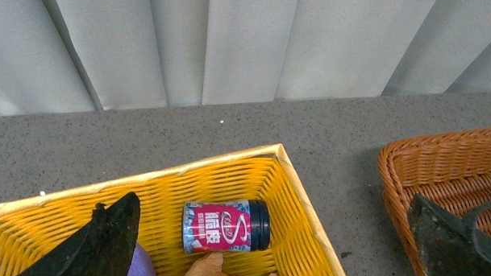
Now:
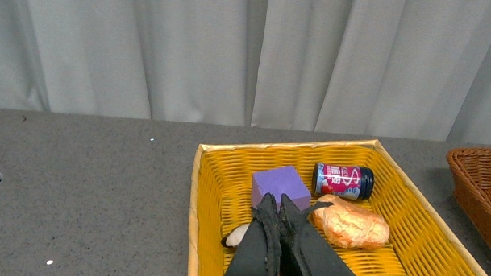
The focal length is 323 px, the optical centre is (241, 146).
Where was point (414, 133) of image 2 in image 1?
[341, 91]
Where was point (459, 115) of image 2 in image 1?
[399, 60]
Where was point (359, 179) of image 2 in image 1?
[248, 232]
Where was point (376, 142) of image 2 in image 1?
[280, 148]
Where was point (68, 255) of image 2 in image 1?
out of view
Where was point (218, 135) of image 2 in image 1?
[49, 137]
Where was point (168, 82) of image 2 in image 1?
out of view
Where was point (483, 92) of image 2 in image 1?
[434, 30]
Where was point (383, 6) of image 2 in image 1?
out of view
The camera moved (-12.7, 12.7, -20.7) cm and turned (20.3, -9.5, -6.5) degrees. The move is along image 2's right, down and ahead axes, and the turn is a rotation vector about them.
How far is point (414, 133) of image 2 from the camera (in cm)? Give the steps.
Match in image 1: (341, 91)
Lens distortion: small
Corrected for the turn = (341, 91) rotated by (-20.3, 9.5, 6.5) degrees = (405, 223)
Parallax in y = 223 - 133 = 90 px
Pixels from centre = 223 - 146 = 77 px
Depth = (focal length · move down - pixels from centre · move ahead) / parallax = (323 · 12.7 - 77 · (-20.7)) / 90 = (4102.1 - (-1593.9)) / 90 = 5696 / 90 = 63.3 cm
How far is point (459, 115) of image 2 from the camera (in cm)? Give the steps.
Match in image 1: (399, 60)
Lens distortion: small
Corrected for the turn = (399, 60) rotated by (-20.3, 9.5, 6.5) degrees = (471, 197)
Parallax in y = 197 - 115 = 82 px
Pixels from centre = 197 - 146 = 51 px
Depth = (focal length · move down - pixels from centre · move ahead) / parallax = (323 · 12.7 - 51 · (-20.7)) / 82 = (4102.1 - (-1055.7)) / 82 = 5157.8 / 82 = 62.9 cm
